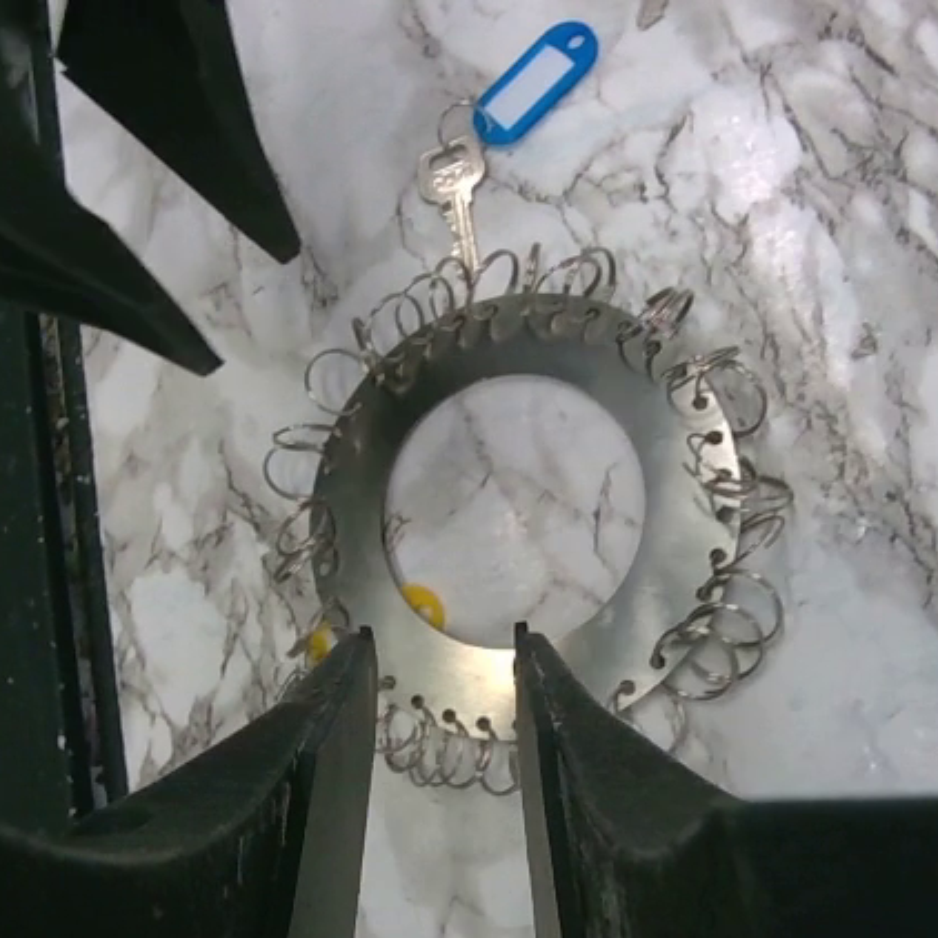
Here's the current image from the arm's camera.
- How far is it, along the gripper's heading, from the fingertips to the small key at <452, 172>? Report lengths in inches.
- 8.1 in
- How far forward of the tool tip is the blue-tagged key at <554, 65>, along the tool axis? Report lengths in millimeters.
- 221 mm
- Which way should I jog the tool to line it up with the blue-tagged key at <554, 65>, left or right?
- right
